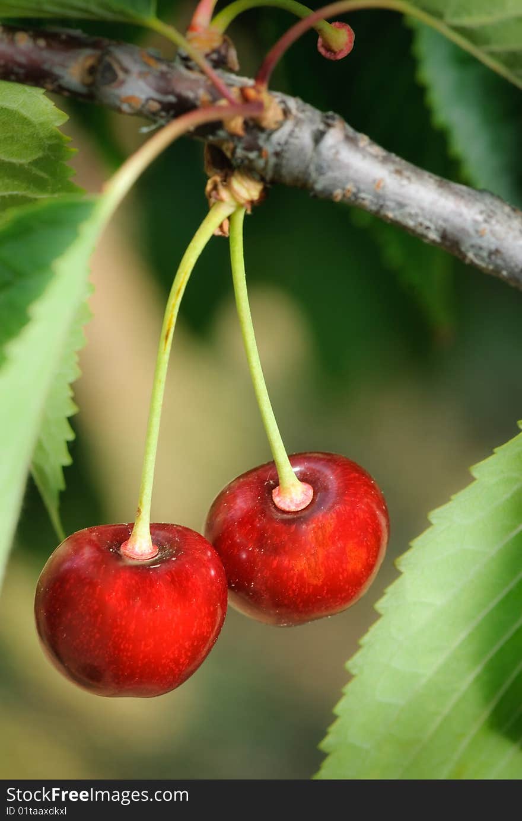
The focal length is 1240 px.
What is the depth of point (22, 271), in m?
0.136
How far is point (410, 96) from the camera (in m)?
0.209
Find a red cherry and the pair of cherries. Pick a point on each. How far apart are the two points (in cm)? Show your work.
Red cherry: pixel (130, 610), depth ≈ 14.5 cm
Pair of cherries: pixel (195, 574), depth ≈ 14.8 cm
Offset in the image plane ≈ 0.8 cm
Depth offset = 14.8 - 14.5 = 0.3 cm
Straight-line distance = sqrt(offset in the image plane^2 + depth offset^2) = sqrt(0.8^2 + 0.3^2) = 0.9 cm
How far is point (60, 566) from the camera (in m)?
0.147
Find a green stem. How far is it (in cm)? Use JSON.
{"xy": [160, 375], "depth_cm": 14.3}
